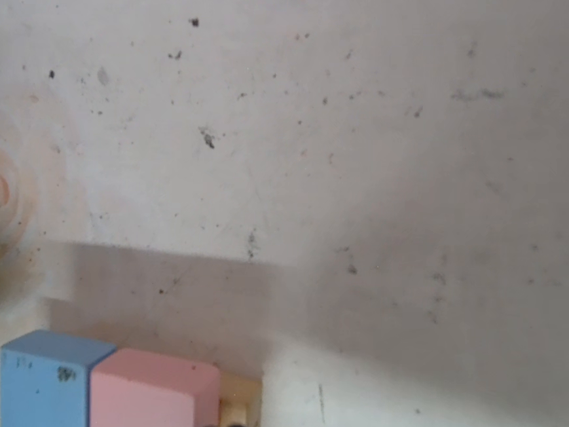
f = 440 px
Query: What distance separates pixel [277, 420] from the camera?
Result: 12.5 cm
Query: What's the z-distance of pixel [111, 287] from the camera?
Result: 13.3 cm
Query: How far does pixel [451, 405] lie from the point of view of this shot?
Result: 11.5 cm
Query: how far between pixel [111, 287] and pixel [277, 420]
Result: 6.1 cm
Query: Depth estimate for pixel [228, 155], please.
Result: 12.2 cm
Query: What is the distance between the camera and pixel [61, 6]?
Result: 12.9 cm
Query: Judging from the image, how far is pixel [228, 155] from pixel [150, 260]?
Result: 3.8 cm
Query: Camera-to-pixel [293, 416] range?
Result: 12.4 cm
